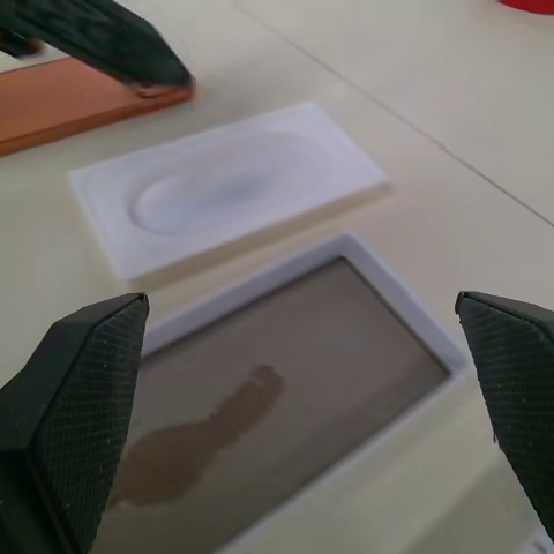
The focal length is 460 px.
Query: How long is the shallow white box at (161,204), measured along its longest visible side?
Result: The longest visible dimension of the shallow white box at (161,204) is 174 mm.
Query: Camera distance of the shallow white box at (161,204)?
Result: The range from the camera to the shallow white box at (161,204) is 263 mm.
